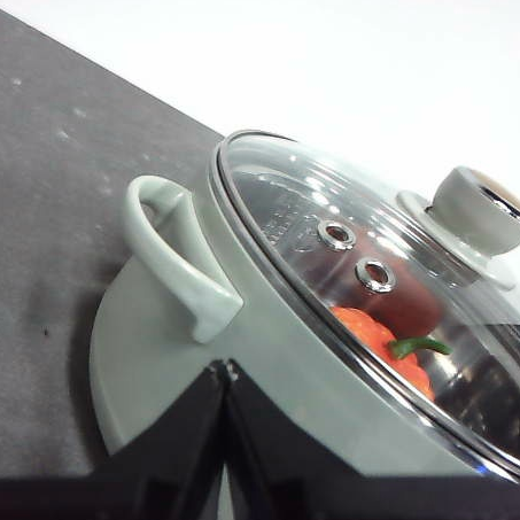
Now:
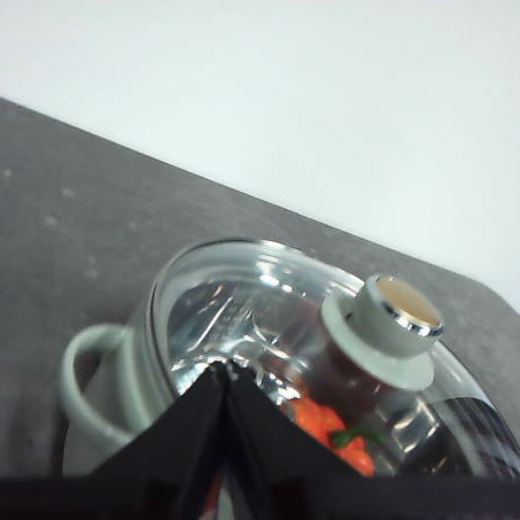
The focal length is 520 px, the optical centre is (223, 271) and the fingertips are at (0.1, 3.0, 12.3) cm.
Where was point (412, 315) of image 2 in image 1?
[508, 201]
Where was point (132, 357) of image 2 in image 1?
[198, 219]
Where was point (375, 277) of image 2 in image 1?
[463, 166]
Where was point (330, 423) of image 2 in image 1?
[386, 335]
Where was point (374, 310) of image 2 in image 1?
[470, 192]
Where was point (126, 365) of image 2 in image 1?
[190, 224]
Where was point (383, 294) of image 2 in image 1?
[477, 179]
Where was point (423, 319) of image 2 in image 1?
[517, 209]
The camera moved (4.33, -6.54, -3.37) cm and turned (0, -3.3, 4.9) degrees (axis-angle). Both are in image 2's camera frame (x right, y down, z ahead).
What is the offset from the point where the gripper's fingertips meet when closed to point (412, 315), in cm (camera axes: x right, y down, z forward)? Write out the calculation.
Same point in image 1: (508, 201)
Lens distortion: small
Corrected for the turn = (508, 201) rotated by (0, 3.3, -4.9) degrees = (541, 172)
Disparity in y = 172 - 315 = -143 px
Pixels from centre = 172 - 271 = -99 px
Depth = (focal length · move down - pixels from centre · move ahead) / disparity = (520 · (-6.54) - (-99) · (-3.37)) / (-143) = (-3400.8 - 333.63) / (-143) = -3734.43 / (-143) = 26.1 cm
Right of the camera = (x - centre x) · depth / focal length = (412 - 223) · 26.1 / 520 = 9.5 cm
Down from the camera = (y - centre y) · depth / focal length = (315 - 271) · 26.1 / 520 = 2.2 cm
Offset = (right, down, depth) - fingertips = (9.5, 2.2, 26.1) - (0.1, 3.0, 12.3) = (9.4, -0.8, 13.8) cm
Between the fingers? no
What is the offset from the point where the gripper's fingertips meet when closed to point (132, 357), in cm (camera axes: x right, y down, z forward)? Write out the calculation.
Same point in image 1: (198, 219)
Lens distortion: small
Corrected for the turn = (198, 219) rotated by (0, 3.3, -4.9) degrees = (224, 220)
Disparity in y = 220 - 357 = -137 px
Pixels from centre = 220 - 271 = -51 px
Depth = (focal length · move down - pixels from centre · move ahead) / disparity = (520 · (-6.54) - (-51) · (-3.37)) / (-137) = (-3400.8 - 171.87) / (-137) = -3572.67 / (-137) = 26.1 cm
Right of the camera = (x - centre x) · depth / focal length = (132 - 223) · 26.1 / 520 = -4.6 cm
Down from the camera = (y - centre y) · depth / focal length = (357 - 271) · 26.1 / 520 = 4.3 cm
Offset = (right, down, depth) - fingertips = (-4.6, 4.3, 26.1) - (0.1, 3.0, 12.3) = (-4.7, 1.3, 13.8) cm
Between the fingers? no
